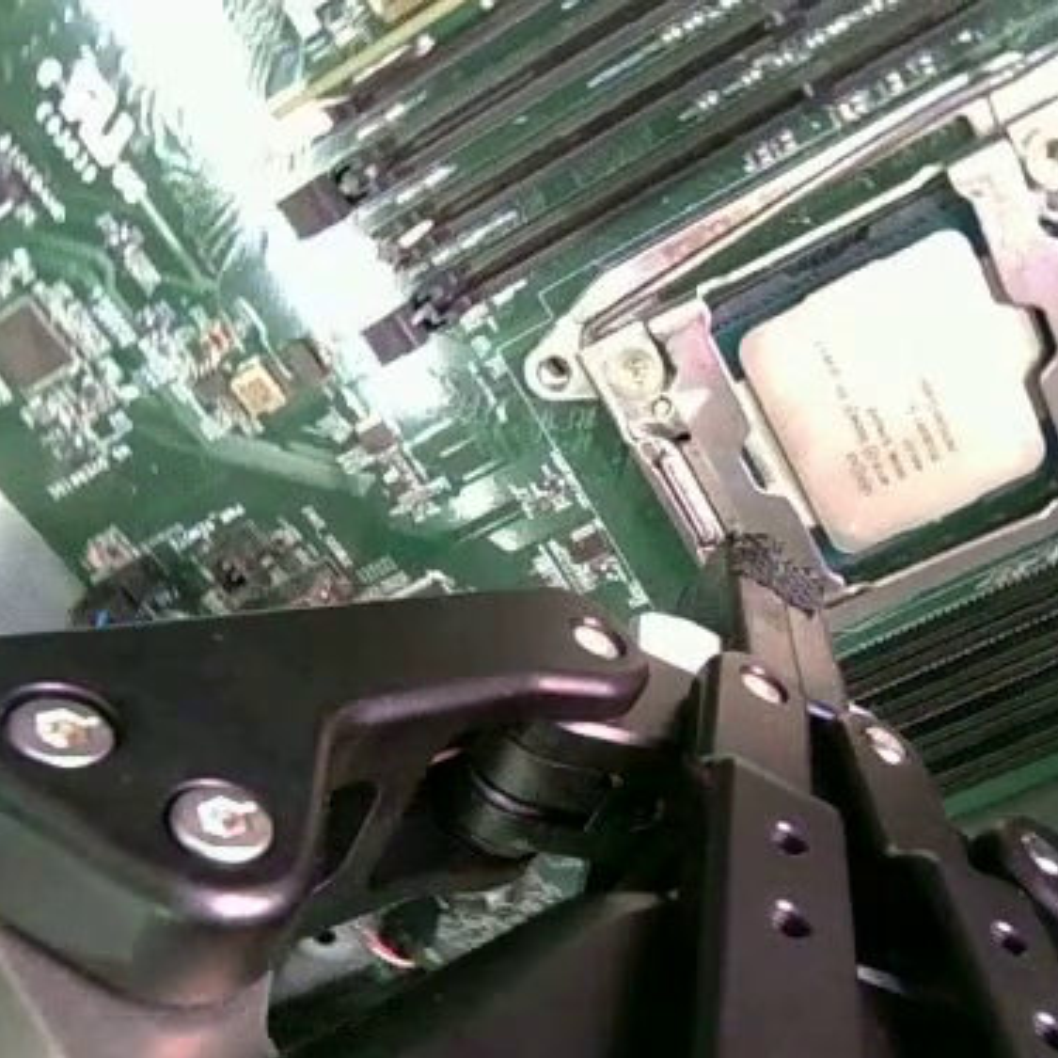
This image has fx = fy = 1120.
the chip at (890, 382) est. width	4 cm
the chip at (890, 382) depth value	18 cm
